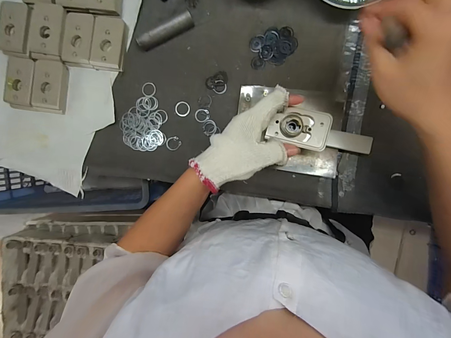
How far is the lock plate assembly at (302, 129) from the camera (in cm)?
31.0
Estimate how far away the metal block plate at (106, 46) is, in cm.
38.6
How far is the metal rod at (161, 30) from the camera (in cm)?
37.6
